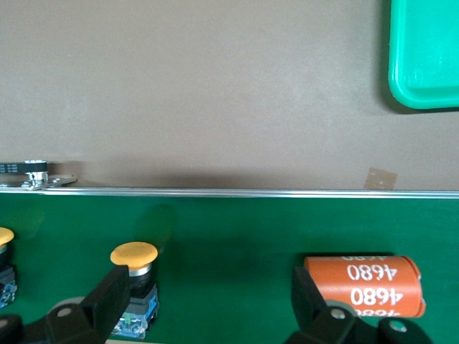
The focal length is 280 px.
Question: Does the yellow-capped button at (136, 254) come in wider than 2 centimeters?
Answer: yes

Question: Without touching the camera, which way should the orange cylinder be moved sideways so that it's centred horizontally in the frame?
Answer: left

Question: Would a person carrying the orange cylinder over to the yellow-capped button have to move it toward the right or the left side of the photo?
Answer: left

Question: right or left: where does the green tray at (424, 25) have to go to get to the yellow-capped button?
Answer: left

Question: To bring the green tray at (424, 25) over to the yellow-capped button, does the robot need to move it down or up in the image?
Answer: down

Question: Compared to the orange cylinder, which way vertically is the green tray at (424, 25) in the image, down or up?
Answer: up

